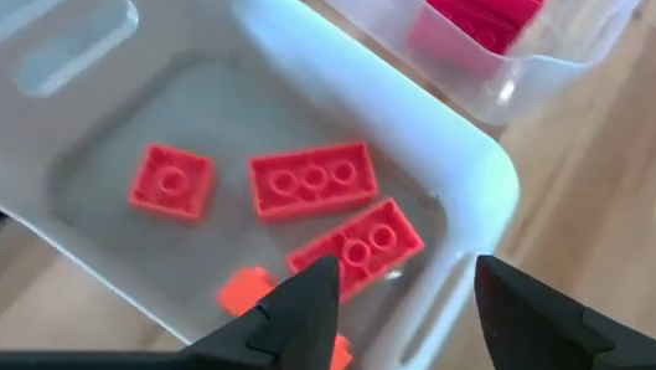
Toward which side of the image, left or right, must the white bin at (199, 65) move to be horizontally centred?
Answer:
Right
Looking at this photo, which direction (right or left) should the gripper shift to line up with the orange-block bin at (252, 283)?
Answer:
Left
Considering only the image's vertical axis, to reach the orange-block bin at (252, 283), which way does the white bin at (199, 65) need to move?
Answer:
Down
